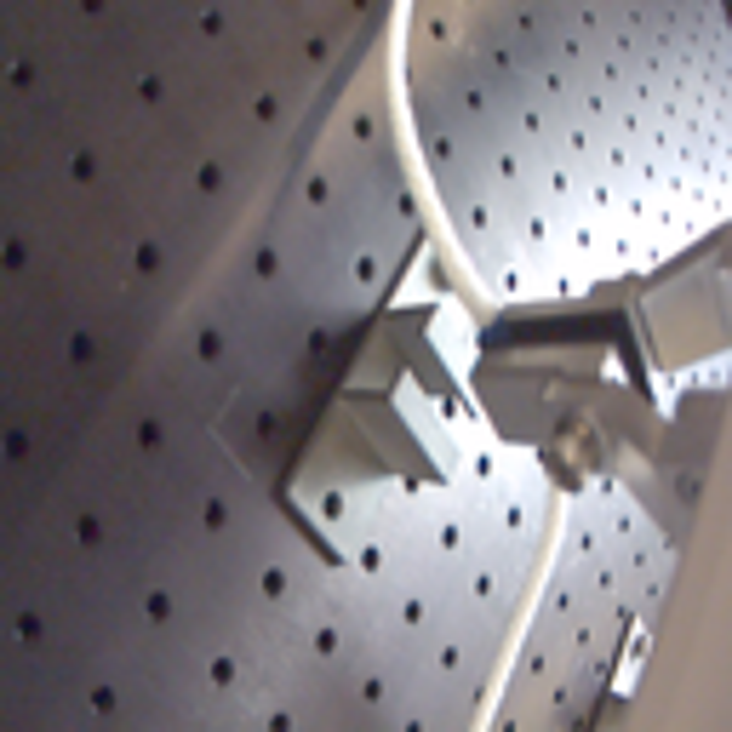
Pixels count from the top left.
**Question:** closer one? the point at <111, 42> / the point at <637, 145>
Reply in plain English.
**Answer:** It looks like the point at <111, 42> is nearer.

**Question:** Depth of the point at <208, 174> from the viewer? Reply in plain English.
**Answer:** 16.2 cm from the camera.

**Question:** If I'm looking through this camera, how far away is the point at <471, 231>? Reply in plain English.
**Answer:** It's roughly 21.6 cm from the lens.

**Question:** At what distance from the camera does the point at <363, 208> appear? Reply in plain English.
**Answer:** The camera is 18.7 cm from the point at <363, 208>.

**Question:** Give an estimate of the distance between the point at <637, 145> and the point at <654, 54>. Reply in plain English.
**Answer:** My estimate is 6.0 cm.

**Question:** distance camera the point at <311, 71>
Reply in plain English.
**Answer:** Roughly 17.5 cm.

**Question:** Quick check: how far is the point at <208, 174> from the point at <311, 71>? Reply in plain English.
**Answer:** ~4.1 cm

